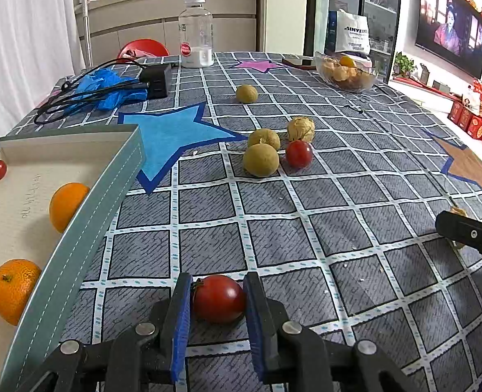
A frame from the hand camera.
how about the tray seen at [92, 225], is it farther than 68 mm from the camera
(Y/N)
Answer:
Y
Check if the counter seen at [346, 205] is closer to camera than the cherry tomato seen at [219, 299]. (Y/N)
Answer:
N
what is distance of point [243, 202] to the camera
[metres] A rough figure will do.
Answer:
0.17 m
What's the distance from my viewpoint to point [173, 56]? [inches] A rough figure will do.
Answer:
22 in
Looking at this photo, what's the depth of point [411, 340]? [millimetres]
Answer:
99 mm
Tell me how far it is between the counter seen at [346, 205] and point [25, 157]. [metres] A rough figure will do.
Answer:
0.32 m
